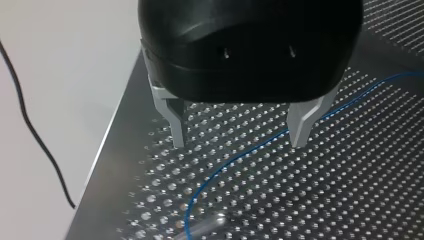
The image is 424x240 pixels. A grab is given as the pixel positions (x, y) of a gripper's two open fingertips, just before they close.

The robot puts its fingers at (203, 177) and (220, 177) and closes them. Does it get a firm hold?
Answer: No

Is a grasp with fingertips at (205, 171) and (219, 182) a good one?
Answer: Yes

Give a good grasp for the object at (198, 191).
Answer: [[190, 183], [209, 197]]

